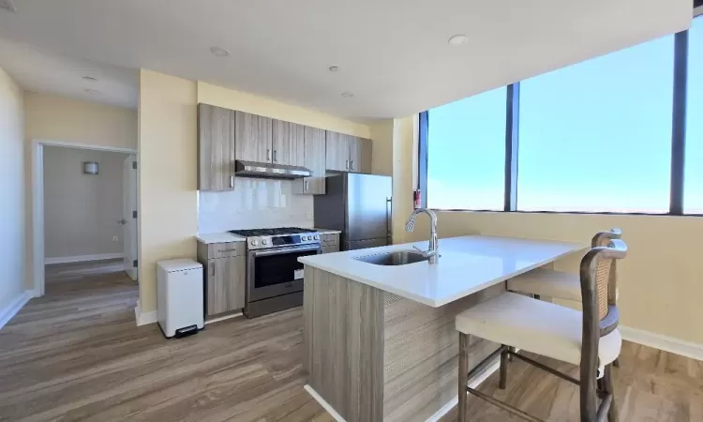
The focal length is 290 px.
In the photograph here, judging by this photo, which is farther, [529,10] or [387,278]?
[529,10]

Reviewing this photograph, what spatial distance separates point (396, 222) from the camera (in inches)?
171

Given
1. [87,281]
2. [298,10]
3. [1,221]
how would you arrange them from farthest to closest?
[87,281] > [1,221] > [298,10]

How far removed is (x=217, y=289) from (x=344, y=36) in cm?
255

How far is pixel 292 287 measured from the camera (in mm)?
3277

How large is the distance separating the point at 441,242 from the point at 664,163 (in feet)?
6.54

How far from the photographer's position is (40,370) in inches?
80.0

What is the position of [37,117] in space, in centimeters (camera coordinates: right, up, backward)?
(-378, 112, -346)

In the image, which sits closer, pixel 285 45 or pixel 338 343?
pixel 338 343

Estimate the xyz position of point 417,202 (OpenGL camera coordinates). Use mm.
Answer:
(958, 129, -4172)

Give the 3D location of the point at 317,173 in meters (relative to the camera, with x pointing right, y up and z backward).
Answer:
(-0.46, 0.52, -3.91)

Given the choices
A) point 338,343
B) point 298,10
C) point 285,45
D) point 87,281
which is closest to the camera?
point 338,343

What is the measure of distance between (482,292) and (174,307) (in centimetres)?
255

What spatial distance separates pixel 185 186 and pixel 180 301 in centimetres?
120

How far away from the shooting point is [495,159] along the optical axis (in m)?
3.52

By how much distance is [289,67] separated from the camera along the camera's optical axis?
8.89ft

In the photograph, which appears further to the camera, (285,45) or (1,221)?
(1,221)

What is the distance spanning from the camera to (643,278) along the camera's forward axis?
2447 mm

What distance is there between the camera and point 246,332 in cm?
269

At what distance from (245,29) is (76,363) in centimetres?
276

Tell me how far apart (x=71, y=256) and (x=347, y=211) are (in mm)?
5820

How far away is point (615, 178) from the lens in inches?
105

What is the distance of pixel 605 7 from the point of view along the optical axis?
183cm
